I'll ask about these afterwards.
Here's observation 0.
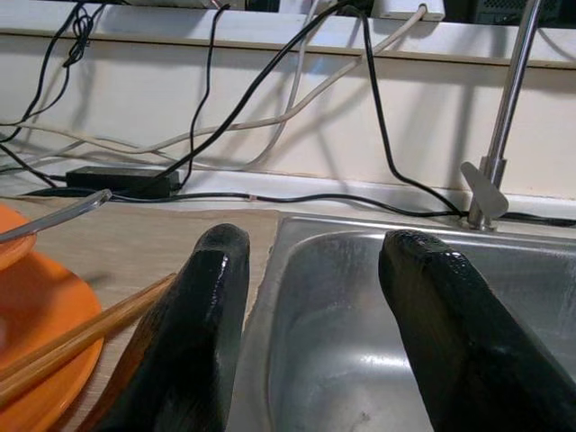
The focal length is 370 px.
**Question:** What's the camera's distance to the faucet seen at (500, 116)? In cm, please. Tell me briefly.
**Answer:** That's 41.5 centimeters.

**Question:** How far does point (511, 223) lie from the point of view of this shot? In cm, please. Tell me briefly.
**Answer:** Looks like 47.9 centimeters.

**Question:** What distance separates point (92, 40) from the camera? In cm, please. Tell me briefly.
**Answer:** Approximately 48.5 centimeters.

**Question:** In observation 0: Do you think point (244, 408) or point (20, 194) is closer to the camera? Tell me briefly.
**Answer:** Point (244, 408) is the nearer one.

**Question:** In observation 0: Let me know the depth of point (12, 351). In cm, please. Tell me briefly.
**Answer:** Point (12, 351) sits about 16.8 centimeters away.

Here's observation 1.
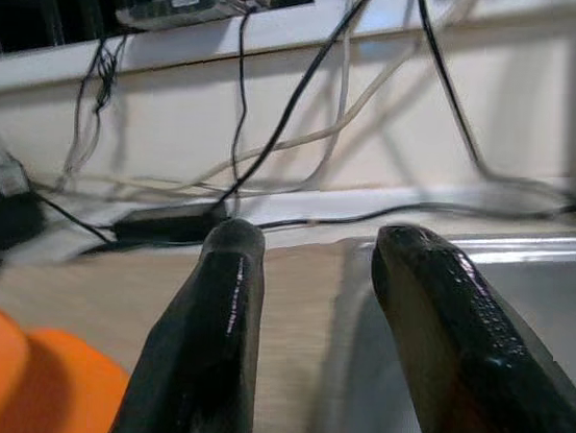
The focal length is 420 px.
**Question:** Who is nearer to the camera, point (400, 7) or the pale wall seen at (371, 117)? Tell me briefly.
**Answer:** Point (400, 7) sits closer.

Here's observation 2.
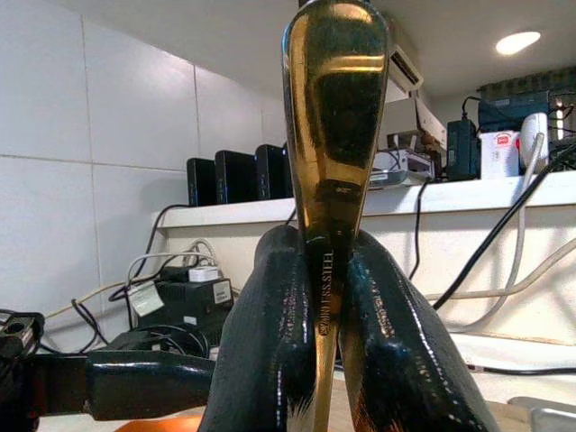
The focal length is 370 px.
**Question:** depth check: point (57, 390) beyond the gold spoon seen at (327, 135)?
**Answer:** yes

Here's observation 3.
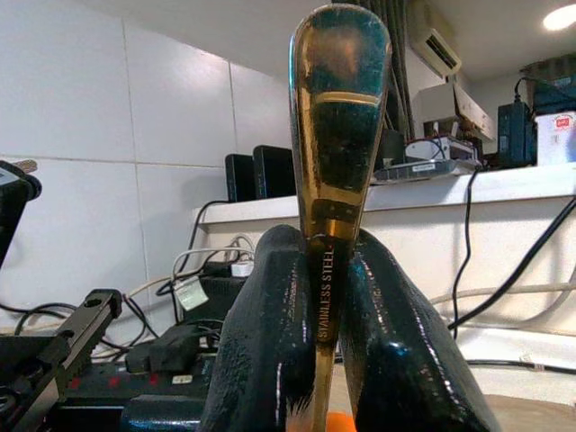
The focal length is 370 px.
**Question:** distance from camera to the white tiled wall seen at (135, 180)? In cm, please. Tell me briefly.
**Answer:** The depth is 71.6 centimeters.

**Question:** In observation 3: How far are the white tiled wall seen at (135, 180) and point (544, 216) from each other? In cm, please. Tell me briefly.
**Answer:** Roughly 67.8 centimeters in a straight line.

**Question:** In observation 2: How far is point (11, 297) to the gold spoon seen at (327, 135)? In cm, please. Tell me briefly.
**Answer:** It's about 68.5 centimeters.

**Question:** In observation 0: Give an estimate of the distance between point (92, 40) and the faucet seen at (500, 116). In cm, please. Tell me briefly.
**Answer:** Close to 52.8 centimeters.

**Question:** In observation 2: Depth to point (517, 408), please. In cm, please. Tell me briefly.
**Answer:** Estimated at 35.9 centimeters.

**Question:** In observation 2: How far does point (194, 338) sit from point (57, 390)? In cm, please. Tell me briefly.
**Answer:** Roughly 34.1 centimeters.

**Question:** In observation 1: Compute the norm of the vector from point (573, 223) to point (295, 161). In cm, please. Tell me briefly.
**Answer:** It comes to 29.2 centimeters.

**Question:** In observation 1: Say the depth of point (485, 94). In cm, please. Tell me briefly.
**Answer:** 42.7 centimeters.

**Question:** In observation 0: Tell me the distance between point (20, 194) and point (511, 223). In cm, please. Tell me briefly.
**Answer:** About 63.3 centimeters, straight-line.

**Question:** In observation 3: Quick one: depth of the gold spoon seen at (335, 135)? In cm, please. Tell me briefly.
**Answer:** It's about 7.2 centimeters away.

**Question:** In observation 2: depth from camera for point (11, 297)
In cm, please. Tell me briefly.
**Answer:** Around 57.0 centimeters.

